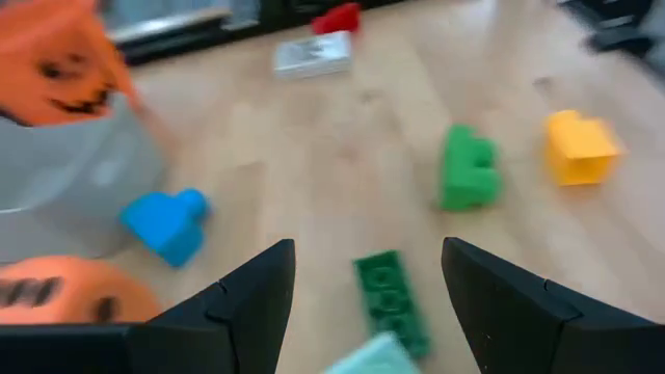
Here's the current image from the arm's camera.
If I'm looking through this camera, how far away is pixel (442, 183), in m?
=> Estimated at 0.252 m.
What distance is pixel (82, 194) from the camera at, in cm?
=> It's 25.3 cm away.
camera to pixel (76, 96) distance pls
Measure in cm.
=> About 35.2 cm.
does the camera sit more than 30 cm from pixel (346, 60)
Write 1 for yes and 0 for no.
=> 1
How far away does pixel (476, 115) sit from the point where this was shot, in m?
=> Somewhere near 0.318 m.
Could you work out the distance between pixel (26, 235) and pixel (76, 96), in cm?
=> Estimated: 16.7 cm.
